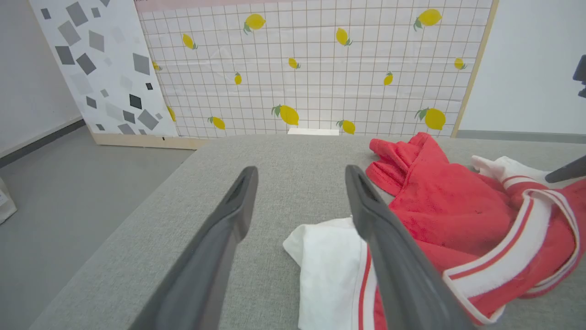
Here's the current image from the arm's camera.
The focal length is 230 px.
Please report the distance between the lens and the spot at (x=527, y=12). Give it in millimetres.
786 millimetres

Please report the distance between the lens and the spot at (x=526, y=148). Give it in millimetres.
373 millimetres

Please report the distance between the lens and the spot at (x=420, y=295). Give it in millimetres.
54 millimetres

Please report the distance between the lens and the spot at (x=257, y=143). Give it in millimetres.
445 millimetres

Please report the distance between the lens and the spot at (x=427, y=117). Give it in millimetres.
881 millimetres

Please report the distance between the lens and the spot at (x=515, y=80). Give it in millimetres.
916 millimetres

